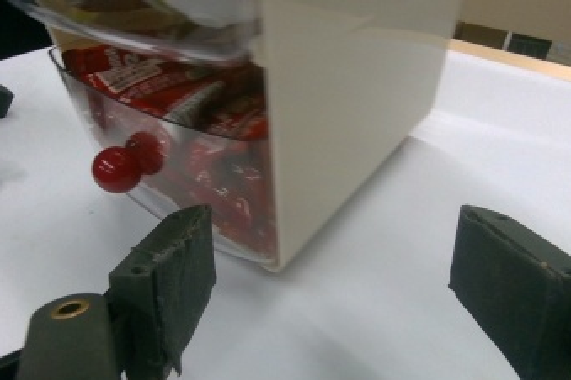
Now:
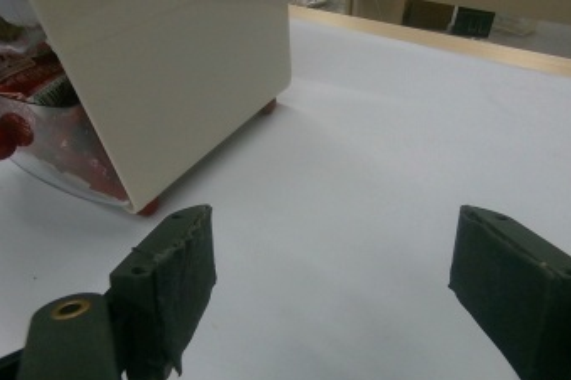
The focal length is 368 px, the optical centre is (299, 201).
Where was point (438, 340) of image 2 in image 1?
out of view
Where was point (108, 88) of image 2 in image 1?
[299, 118]
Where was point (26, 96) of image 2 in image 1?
[162, 113]
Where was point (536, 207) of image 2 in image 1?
out of view
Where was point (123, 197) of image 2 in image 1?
[269, 253]
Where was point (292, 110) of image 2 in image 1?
[425, 144]
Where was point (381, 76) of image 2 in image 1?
[520, 111]
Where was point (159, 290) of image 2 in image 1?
on the gripper
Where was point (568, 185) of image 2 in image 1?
out of view
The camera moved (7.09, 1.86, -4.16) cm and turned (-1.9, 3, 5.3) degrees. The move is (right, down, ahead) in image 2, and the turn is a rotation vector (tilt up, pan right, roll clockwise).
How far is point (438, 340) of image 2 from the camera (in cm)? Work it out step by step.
Match in image 1: out of view, so can't triangulate
Estimated depth ≈ 15.7 cm
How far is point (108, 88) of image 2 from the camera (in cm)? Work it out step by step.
Match in image 1: (299, 118)
Lens distortion: small
Corrected for the turn = (299, 118) rotated by (1.9, -3, -5.3) degrees = (271, 106)
Disparity in x = 271 - 108 = 163 px
Pixels from centre = 271 - 299 = -28 px
Depth = (focal length · move right - pixels from centre · move ahead) / disparity = (368 · 7.09 - (-28) · (-4.16)) / 163 = (2609.12 - 116.48) / 163 = 2492.64 / 163 = 15.3 cm
